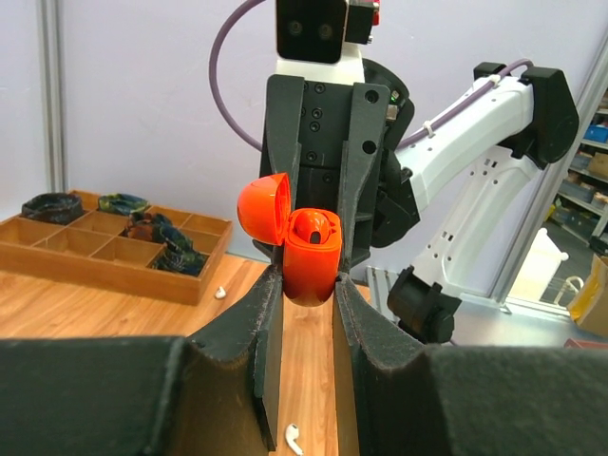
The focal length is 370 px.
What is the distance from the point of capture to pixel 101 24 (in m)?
0.716

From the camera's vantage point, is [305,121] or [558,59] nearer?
[305,121]

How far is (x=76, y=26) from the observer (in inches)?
28.38

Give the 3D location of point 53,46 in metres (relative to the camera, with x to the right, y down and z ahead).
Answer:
(-0.505, -0.365, 0.722)

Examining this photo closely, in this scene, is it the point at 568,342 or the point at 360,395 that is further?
the point at 568,342

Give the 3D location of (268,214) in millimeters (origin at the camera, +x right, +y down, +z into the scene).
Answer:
(-14, -6, 125)

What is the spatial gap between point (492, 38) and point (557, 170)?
0.926 feet

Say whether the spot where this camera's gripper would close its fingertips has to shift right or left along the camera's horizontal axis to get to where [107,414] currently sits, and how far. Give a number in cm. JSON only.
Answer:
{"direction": "left", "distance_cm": 1.6}

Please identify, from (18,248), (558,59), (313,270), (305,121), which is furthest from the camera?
(558,59)

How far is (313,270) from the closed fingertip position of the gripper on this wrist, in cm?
2.4

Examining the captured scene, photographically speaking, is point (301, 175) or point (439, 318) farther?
point (439, 318)

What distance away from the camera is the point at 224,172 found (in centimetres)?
80.3

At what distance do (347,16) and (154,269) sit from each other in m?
0.476

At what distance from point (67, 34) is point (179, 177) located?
1.129 feet

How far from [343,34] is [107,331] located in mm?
476

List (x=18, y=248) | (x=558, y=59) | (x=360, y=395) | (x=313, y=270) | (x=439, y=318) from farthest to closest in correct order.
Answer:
(x=558, y=59) → (x=18, y=248) → (x=439, y=318) → (x=313, y=270) → (x=360, y=395)

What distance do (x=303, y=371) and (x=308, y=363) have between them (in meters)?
0.018

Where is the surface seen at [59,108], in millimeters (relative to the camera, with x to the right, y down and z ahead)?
(-527, -258, 771)

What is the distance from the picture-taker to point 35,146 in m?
0.758

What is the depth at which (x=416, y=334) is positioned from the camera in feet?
1.633

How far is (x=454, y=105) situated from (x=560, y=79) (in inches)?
4.32

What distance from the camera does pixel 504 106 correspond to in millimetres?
383

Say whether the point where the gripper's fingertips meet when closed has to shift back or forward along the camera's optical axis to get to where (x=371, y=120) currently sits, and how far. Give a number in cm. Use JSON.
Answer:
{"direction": "forward", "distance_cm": 5.6}

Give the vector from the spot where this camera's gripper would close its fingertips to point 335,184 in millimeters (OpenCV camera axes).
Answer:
(16, -47, 77)

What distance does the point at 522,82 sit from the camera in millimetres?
392

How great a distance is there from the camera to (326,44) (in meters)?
0.224

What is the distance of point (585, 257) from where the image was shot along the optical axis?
3.110 meters
